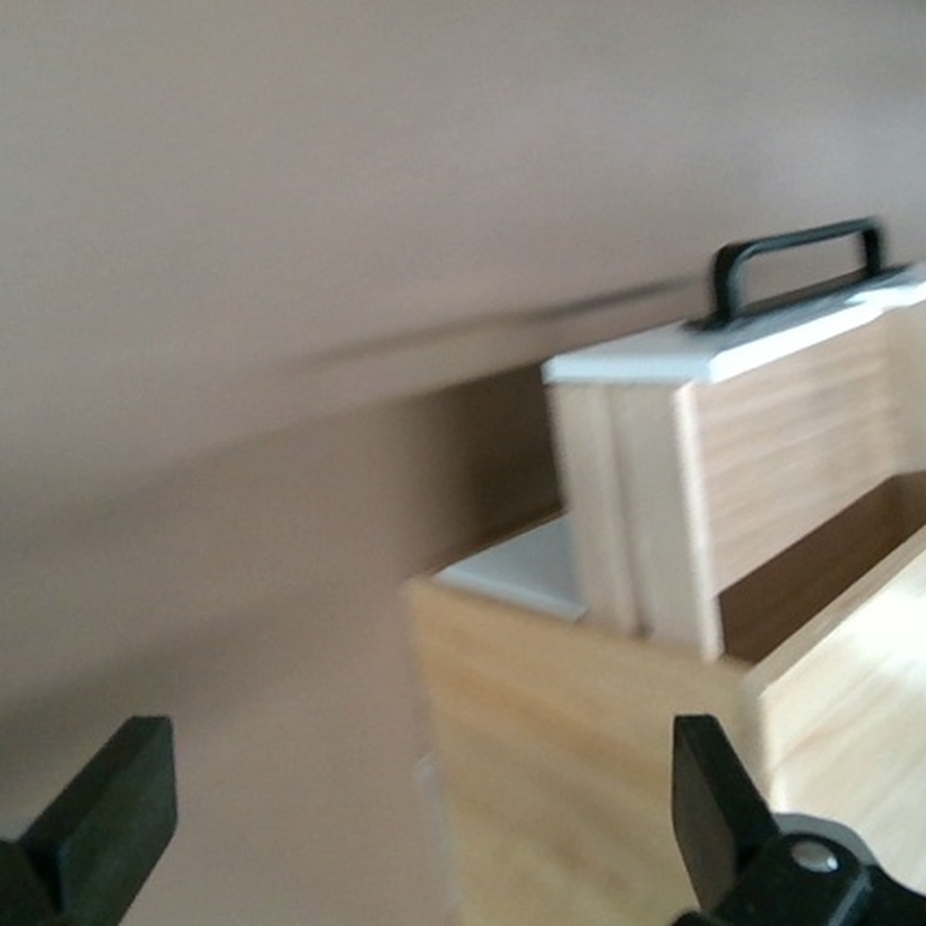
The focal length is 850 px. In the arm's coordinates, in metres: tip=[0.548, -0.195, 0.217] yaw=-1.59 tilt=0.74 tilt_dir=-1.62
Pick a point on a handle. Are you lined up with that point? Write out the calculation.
Handle: at (726, 273)
Spot straight below the gripper: (71, 534)
Error right in the image ≈ 0.245 m
Error up in the image ≈ 0.100 m
Image right, in the arm's axes = (cos(yaw), sin(yaw)) = (cos(-1.59), sin(-1.59)) = (-0.019, -1.000)
Image up, in the arm's axes = (-sin(yaw), cos(yaw)) = (1.000, -0.019)
Move = error right * image right + error up * image up = 0.245 * (-0.019, -1.000) + 0.100 * (1.000, -0.019) = (0.095, -0.247) m
Target = tip + move = (0.548, -0.195) + (0.095, -0.247) = (0.643, -0.442) m
Distance to move = sqrt(0.095^2 + (-0.247)^2) = 0.265 m
Lined up (within 0.02 m)? 0.265 >= 0.02, so no
